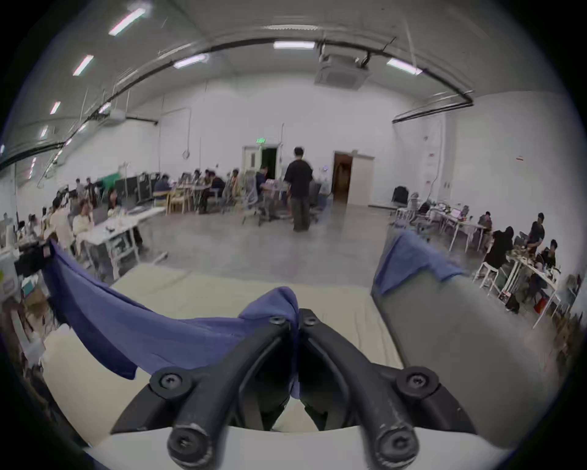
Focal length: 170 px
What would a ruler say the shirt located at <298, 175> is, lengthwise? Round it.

75 cm

